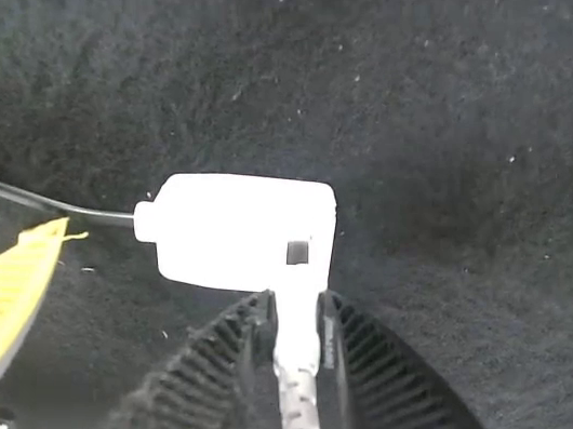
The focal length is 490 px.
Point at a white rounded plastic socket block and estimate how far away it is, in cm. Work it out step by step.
Pixel: (221, 230)
Opposite edges: (134, 224), (332, 240)
Apparent size = √((332 − 134)² + (240 − 224)²) = 199 px
Real size ≈ 5.8 cm
Depth = focal length × real size / apparent size = 490 × 5.8 / 199 = 14.3 cm
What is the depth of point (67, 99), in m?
0.129
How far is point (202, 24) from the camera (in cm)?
11.7
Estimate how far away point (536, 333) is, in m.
0.170
